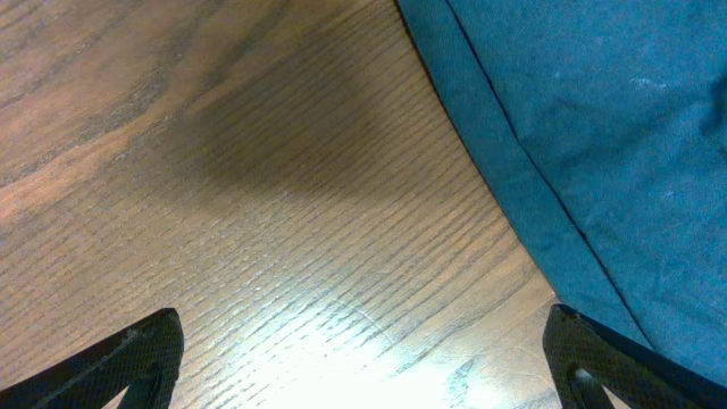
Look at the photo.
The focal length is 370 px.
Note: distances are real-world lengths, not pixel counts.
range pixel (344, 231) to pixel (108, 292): 11.5 cm
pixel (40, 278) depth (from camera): 17.0 cm
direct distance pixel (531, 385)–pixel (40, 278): 24.8 cm
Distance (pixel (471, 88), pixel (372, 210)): 7.7 cm
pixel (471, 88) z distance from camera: 17.9 cm
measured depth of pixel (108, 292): 17.3 cm
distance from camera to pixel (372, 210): 18.3 cm
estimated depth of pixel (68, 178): 17.0 cm
